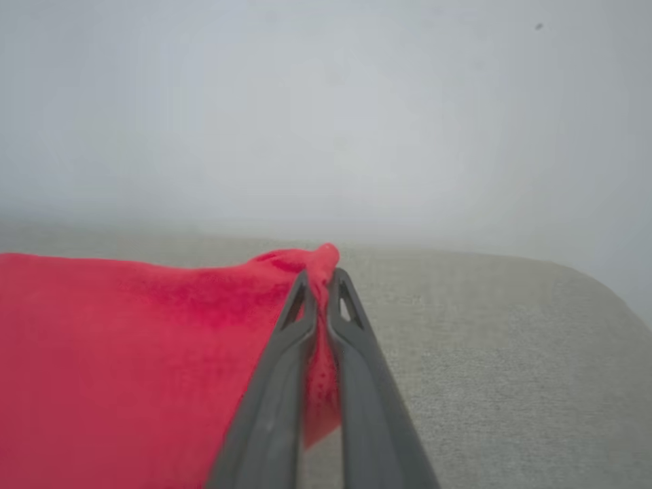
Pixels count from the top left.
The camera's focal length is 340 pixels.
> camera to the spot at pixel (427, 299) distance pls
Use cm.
around 28.5 centimetres
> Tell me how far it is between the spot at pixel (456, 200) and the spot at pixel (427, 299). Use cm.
around 22.2 centimetres
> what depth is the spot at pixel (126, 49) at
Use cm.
around 38.4 centimetres
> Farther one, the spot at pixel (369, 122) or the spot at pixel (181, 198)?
the spot at pixel (181, 198)
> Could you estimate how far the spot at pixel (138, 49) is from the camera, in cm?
around 38.4 centimetres
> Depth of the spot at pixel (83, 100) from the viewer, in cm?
around 41.6 centimetres
